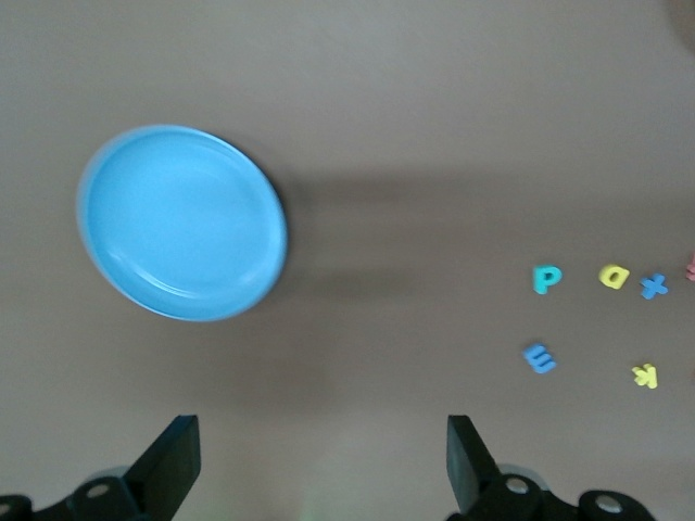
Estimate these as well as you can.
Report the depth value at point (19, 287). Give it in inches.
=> 18.1 inches
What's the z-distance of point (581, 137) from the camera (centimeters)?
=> 40.8 centimeters
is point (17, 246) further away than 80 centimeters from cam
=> no
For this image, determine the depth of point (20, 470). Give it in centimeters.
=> 55.2 centimeters
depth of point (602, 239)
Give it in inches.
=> 17.5 inches
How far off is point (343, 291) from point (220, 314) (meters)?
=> 0.133 meters
